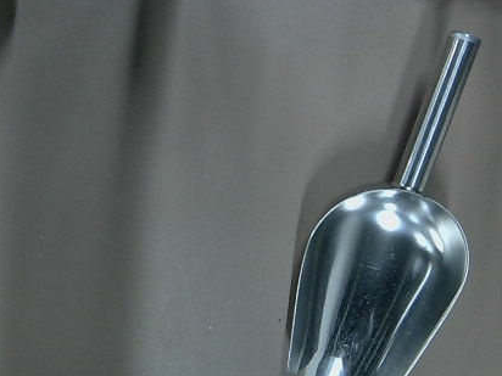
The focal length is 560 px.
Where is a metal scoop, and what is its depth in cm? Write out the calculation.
Location: (385, 259)
Edges: (362, 191), (467, 259)
Size in pixels = √((467 − 362)² + (259 − 191)²) = 125 px
True size ≈ 7.6 cm
Depth = focal length × true size ÷ size in pixels = 560 × 7.6 ÷ 125 = 34.0 cm
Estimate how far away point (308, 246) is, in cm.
34.4
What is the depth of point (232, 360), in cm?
37.6
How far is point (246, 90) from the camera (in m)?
0.371
